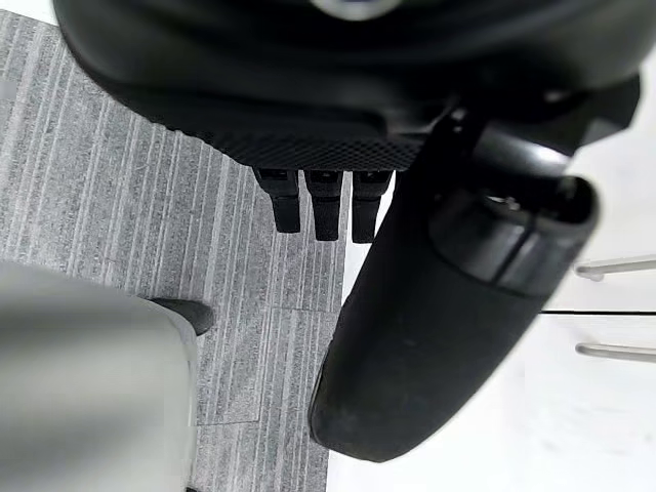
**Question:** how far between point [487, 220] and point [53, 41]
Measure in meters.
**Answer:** Around 0.79 m, point to point.

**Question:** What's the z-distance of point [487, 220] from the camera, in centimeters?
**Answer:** That's 4 cm.

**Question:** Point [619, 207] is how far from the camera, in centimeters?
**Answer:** It's 24 cm away.

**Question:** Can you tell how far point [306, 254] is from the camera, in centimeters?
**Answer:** Somewhere near 67 cm.

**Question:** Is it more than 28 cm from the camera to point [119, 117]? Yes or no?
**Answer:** Yes

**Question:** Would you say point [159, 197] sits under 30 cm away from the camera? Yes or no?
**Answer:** No

